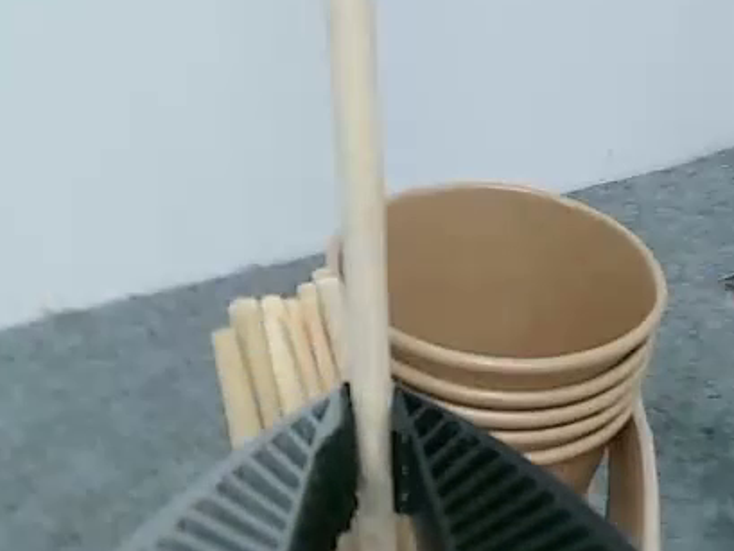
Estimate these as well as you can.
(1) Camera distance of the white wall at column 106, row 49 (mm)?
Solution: around 446 mm
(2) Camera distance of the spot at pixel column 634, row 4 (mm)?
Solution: around 596 mm
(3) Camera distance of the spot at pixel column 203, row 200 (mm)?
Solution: around 510 mm
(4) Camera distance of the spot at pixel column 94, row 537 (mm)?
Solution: around 334 mm
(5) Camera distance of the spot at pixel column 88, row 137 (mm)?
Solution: around 463 mm
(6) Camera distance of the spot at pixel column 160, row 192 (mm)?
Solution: around 495 mm
